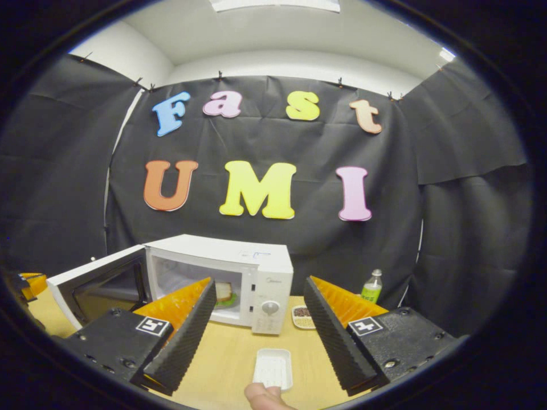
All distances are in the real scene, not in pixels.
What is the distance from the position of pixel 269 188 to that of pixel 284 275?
0.55 m

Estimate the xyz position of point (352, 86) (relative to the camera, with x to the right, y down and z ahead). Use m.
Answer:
(0.591, -0.948, 0.942)

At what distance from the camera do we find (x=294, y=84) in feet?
3.07

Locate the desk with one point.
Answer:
[231, 353]

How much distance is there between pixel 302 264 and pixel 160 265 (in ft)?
2.03

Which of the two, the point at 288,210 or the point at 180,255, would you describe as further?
the point at 288,210

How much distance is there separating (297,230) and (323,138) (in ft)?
1.86

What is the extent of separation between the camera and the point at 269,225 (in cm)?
84.1

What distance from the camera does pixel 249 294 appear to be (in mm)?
411

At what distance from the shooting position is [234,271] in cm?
41.1

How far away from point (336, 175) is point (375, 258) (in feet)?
1.74

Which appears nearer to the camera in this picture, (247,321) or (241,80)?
(247,321)

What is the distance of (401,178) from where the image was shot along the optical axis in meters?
0.85

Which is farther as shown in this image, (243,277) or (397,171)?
(397,171)

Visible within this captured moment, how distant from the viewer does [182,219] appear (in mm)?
842

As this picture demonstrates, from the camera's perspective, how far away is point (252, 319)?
1.234ft

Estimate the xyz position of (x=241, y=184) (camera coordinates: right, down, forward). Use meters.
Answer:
(-0.152, -0.112, 0.865)

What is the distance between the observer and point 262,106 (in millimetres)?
914
